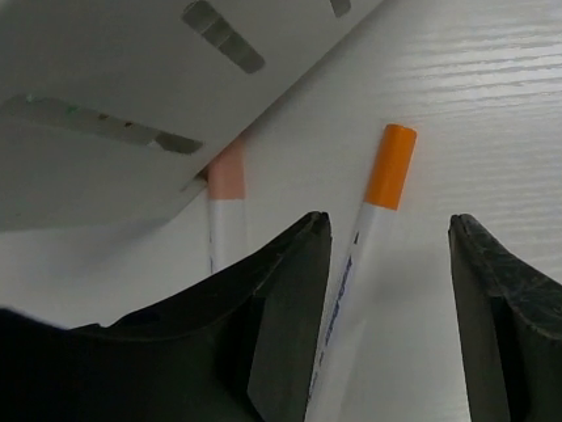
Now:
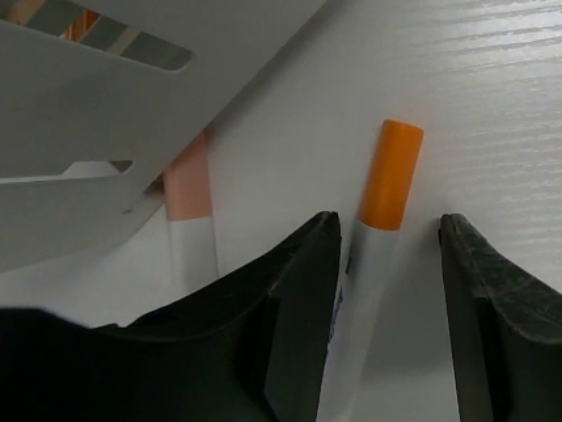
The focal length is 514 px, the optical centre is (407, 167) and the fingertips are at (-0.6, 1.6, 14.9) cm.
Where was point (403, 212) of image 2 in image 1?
[401, 195]
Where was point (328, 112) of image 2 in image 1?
[342, 117]
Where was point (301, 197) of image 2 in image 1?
[318, 183]
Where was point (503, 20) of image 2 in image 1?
[478, 52]
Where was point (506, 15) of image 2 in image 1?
[479, 48]
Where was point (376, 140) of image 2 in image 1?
[380, 139]
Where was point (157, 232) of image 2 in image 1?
[198, 210]
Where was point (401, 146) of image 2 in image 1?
[400, 143]
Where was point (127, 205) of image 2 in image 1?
[183, 183]
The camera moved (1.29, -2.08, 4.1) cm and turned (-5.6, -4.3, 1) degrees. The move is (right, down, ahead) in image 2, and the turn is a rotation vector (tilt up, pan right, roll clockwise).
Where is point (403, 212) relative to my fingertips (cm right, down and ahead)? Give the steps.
Match in image 1: (401, 195)
Lens distortion: small
Without the rotation = (401, 195) rotated by (5.6, 4.3, -1) degrees = (440, 144)
Disparity in y = 144 − 212 = -68 px
Pixels from centre = 144 − 167 = -23 px
Depth = (focal length × move down − pixels from centre × move ahead) / disparity = (514 × (-2.08) − (-23) × 4.1) / (-68) = (-1069.12 − (-94.3)) / (-68) = -974.82 / (-68) = 14.3 cm
Right of the camera = (x − centre x) × depth / focal length = (403 − 407) × 14.3 / 514 = -0.1 cm
Down from the camera = (y − centre y) × depth / focal length = (212 − 167) × 14.3 / 514 = 1.3 cm
Offset = (right, down, depth) − fingertips = (-0.1, 1.3, 14.3) − (-0.6, 1.6, 14.9) = (0.5, -0.3, -0.6) cm
If I closed now, would that point be between the fingertips? yes
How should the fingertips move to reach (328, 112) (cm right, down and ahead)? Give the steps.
Match in image 1: (342, 117)
Lens distortion: small
Without the rotation = (342, 117) rotated by (5.6, 4.3, -1) degrees = (379, 67)
Disparity in x = 379 − 328 = 51 px
Pixels from centre = 379 − 407 = -28 px
Depth = (focal length × move right − pixels from centre × move ahead) / disparity = (514 × 1.29 − (-28) × 4.1) / 51 = (663.06 − (-114.8)) / 51 = 777.86 / 51 = 15.3 cm
Right of the camera = (x − centre x) × depth / focal length = (328 − 407) × 15.3 / 514 = -2.4 cm
Down from the camera = (y − centre y) × depth / focal length = (112 − 167) × 15.3 / 514 = -1.6 cm
Offset = (right, down, depth) − fingertips = (-2.4, -1.6, 15.3) − (-0.6, 1.6, 14.9) = (-1.8, -3.2, 0.4) cm
If I closed now, would that point be between the fingertips? no
